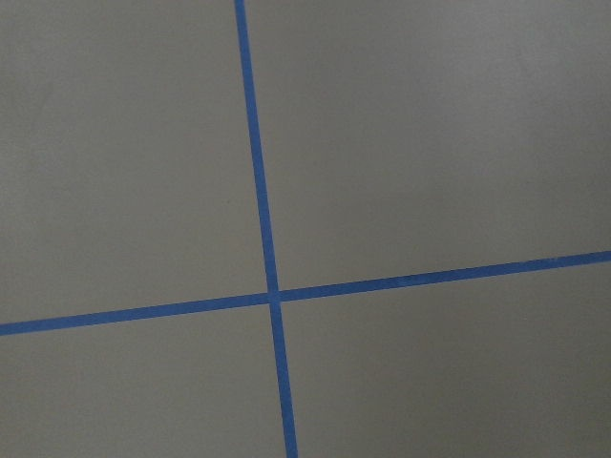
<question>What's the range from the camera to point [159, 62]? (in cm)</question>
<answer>43.7 centimeters</answer>
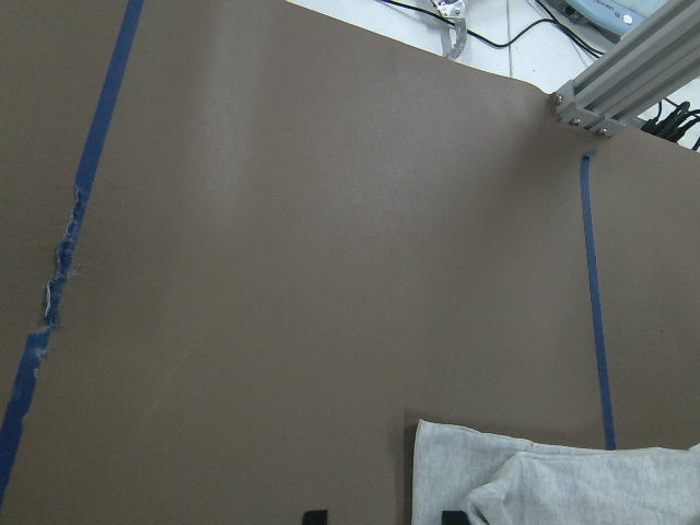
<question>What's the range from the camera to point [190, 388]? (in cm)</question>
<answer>29.6 centimeters</answer>
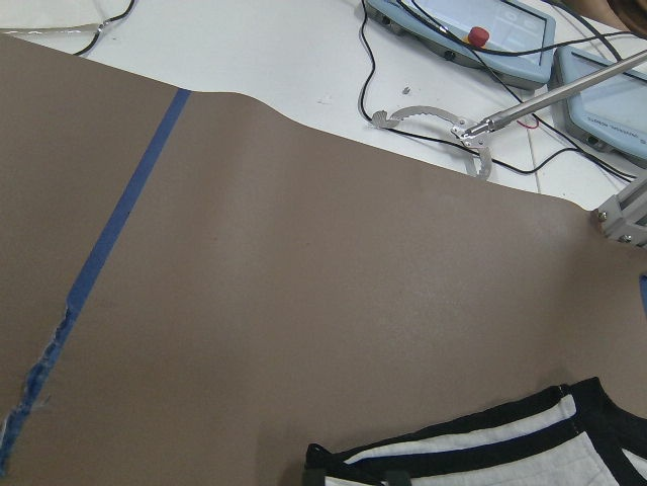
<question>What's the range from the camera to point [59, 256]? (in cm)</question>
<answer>27.1 centimeters</answer>
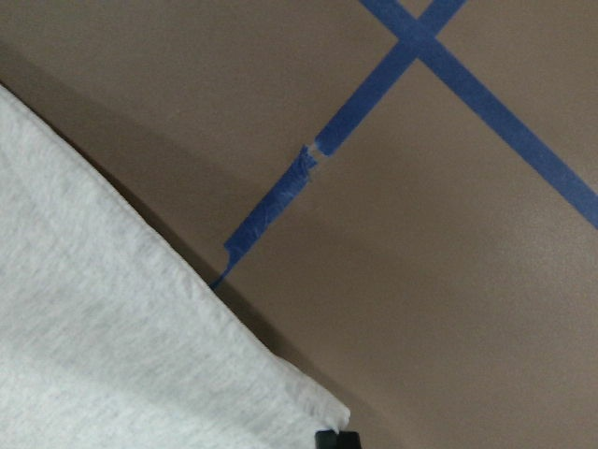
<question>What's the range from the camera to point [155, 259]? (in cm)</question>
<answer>18.0 centimeters</answer>
